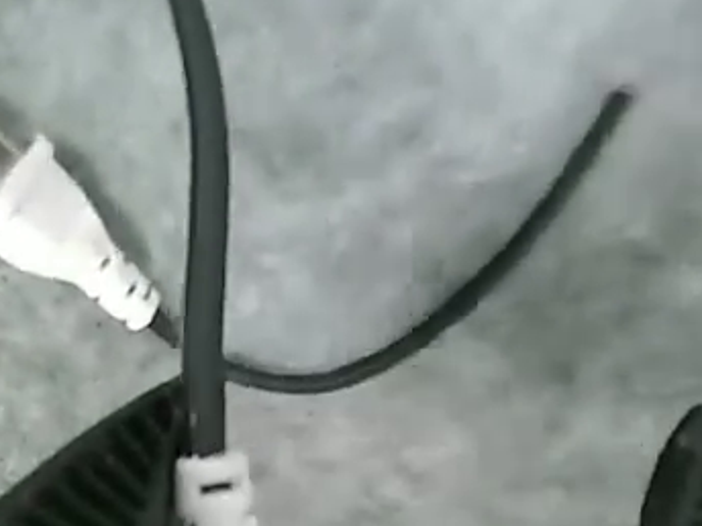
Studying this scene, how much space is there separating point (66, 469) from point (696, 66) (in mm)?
146

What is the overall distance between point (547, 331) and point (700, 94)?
0.185 feet

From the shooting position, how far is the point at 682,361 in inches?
7.98

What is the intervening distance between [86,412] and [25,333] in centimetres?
2.1

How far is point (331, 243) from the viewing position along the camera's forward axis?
185 millimetres

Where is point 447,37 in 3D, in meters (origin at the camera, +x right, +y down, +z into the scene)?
(0.019, -0.043, 0.178)

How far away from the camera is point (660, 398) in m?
0.204

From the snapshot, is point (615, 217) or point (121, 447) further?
point (615, 217)

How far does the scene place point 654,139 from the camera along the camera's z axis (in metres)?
0.189

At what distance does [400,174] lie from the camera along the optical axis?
183mm

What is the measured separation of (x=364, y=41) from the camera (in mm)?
175

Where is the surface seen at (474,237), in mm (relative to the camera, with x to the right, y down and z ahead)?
(25, -5, 189)

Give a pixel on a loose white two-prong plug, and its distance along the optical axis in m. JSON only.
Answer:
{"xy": [39, 219], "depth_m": 0.169}

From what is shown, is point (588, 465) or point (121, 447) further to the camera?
point (588, 465)

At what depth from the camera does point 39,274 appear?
17.9 cm

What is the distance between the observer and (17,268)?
0.178 meters
